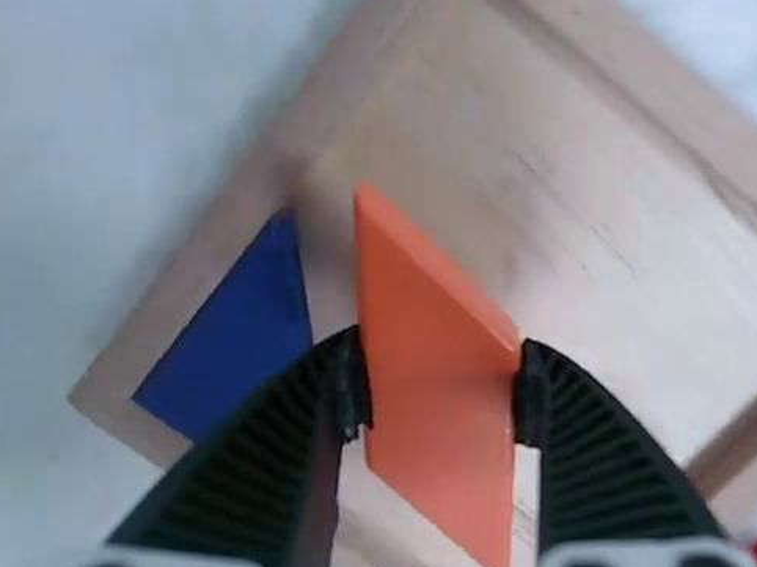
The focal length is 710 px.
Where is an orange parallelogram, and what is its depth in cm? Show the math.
Position in the image: (424, 294)
Edges: (369, 386), (516, 378)
Apparent size = √((516 − 369)² + (386 − 378)²) = 147 px
Physical size ≈ 2.5 cm
Distance = focal length × physical size ÷ apparent size = 710 × 2.5 ÷ 147 = 12.1 cm
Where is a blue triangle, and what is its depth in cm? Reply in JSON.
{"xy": [241, 343], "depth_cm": 13.8}
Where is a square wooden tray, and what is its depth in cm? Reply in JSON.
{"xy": [672, 104], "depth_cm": 12.6}
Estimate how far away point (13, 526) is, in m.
0.154
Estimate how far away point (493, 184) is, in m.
0.132
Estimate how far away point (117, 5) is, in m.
0.125
